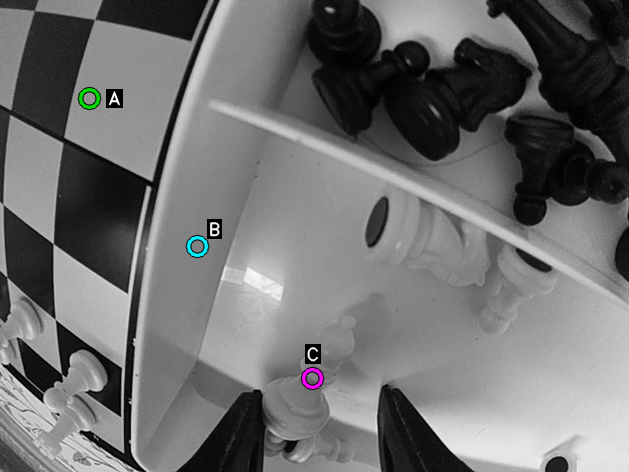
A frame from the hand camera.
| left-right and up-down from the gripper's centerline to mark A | 57 millimeters left; 90 millimeters up. |
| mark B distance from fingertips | 63 millimeters. |
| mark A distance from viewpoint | 65 millimeters. |
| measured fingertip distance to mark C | 18 millimeters. |
